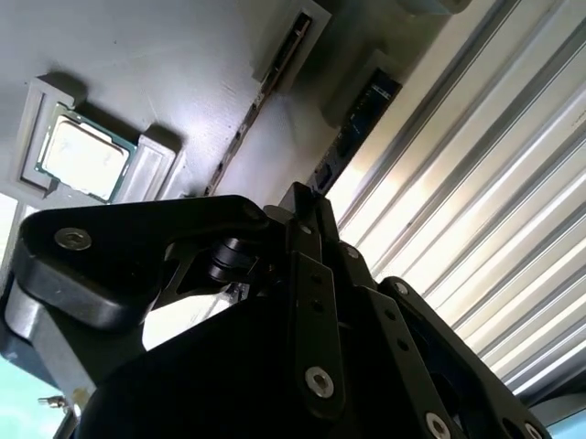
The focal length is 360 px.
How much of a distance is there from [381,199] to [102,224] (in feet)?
0.51

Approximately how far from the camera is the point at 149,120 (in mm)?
170

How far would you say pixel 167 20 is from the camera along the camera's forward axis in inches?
5.89

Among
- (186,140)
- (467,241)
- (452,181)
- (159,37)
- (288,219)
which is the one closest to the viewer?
(288,219)

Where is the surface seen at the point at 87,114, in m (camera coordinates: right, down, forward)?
(-0.094, -0.048, 0.164)

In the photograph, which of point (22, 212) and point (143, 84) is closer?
point (143, 84)

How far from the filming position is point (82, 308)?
6.7cm

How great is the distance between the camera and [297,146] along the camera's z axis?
0.18 meters

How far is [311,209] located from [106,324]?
0.279 feet

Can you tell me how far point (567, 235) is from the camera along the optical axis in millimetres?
218

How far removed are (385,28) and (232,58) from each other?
68 mm

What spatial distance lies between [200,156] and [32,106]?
73 mm

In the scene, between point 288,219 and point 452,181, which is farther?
point 452,181

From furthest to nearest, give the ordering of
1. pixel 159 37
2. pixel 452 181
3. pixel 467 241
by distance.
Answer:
pixel 467 241 > pixel 452 181 > pixel 159 37

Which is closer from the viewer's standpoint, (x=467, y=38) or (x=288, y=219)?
(x=288, y=219)

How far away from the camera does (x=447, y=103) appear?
0.18 meters

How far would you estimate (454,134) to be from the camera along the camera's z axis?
18.6 cm

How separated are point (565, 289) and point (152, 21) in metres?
0.29

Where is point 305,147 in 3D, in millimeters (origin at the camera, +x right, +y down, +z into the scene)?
(6, -35, 179)

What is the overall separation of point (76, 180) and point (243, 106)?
87 millimetres

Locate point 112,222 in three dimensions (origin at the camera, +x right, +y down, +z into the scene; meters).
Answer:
(-0.041, 0.001, 0.082)

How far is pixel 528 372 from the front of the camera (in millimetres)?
282

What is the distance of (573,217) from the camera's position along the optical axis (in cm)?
21.2
